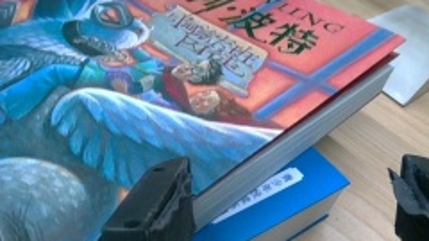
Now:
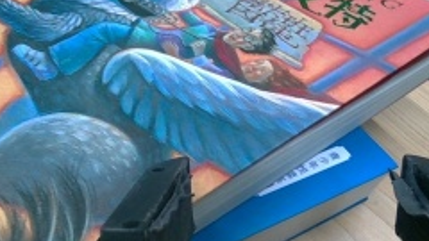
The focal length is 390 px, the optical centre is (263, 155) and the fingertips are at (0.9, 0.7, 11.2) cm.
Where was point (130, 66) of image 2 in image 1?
[79, 106]
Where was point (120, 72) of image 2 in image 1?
[69, 112]
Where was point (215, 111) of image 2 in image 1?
[163, 145]
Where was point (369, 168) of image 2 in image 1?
[324, 186]
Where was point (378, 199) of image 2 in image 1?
[338, 214]
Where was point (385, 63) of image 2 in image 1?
[327, 85]
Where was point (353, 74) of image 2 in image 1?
[296, 98]
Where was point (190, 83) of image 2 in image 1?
[138, 118]
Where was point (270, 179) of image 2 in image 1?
[223, 206]
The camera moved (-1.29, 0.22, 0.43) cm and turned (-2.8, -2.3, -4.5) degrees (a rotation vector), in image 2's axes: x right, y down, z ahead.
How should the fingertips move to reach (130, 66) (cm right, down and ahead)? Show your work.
Match in image 1: (79, 106)
Lens distortion: small
With the camera's turn undone = (79, 106) rotated by (2.8, 2.3, 4.5) degrees = (101, 74)
Parallax in x = 101 − 130 = -29 px
Pixels from centre = 101 − 263 = -162 px
Depth = (focal length × move right − pixels from centre × move ahead) / parallax = (390 × (-1.29) − (-162) × 0.43) / (-29) = (-503.1 − (-69.66)) / (-29) = -433.44 / (-29) = 14.9 cm
Right of the camera = (x − centre x) × depth / focal length = (130 − 263) × 14.9 / 390 = -5.1 cm
Down from the camera = (y − centre y) × depth / focal length = (66 − 155) × 14.9 / 390 = -3.4 cm
Offset = (right, down, depth) − fingertips = (-5.1, -3.4, 14.9) − (0.9, 0.7, 11.2) = (-6.0, -4.1, 3.7) cm
Between the fingers? no
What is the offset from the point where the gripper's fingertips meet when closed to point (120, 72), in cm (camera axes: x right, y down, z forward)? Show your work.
Match in image 1: (69, 112)
Lens distortion: small
With the camera's turn undone = (69, 112) rotated by (2.8, 2.3, 4.5) degrees = (91, 79)
Parallax in x = 91 − 120 = -29 px
Pixels from centre = 91 − 263 = -172 px
Depth = (focal length × move right − pixels from centre × move ahead) / parallax = (390 × (-1.29) − (-172) × 0.43) / (-29) = (-503.1 − (-73.96)) / (-29) = -429.14 / (-29) = 14.8 cm
Right of the camera = (x − centre x) × depth / focal length = (120 − 263) × 14.8 / 390 = -5.4 cm
Down from the camera = (y − centre y) × depth / focal length = (72 − 155) × 14.8 / 390 = -3.1 cm
Offset = (right, down, depth) − fingertips = (-5.4, -3.1, 14.8) − (0.9, 0.7, 11.2) = (-6.3, -3.8, 3.6) cm
Between the fingers? no
